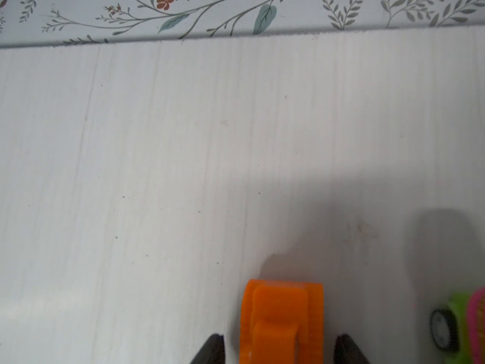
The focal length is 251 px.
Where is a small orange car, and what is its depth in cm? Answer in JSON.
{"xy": [282, 355], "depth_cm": 7.0}
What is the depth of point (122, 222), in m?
0.118
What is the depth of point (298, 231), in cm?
10.6
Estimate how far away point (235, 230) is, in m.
0.110
